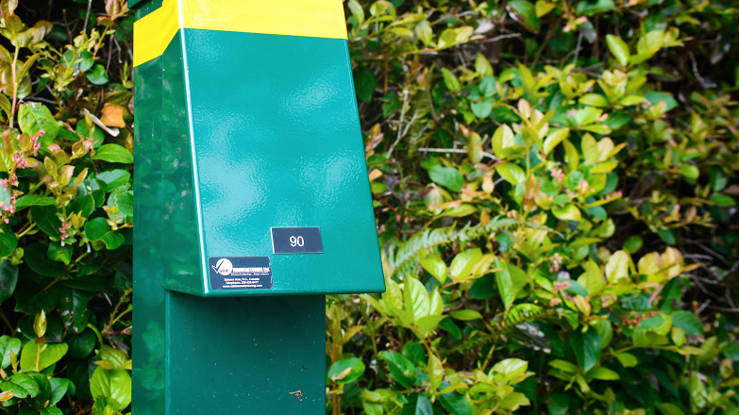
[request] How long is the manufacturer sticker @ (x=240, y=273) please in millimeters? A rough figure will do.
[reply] About 49 mm.
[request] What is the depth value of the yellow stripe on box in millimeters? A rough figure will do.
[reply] About 752 mm.
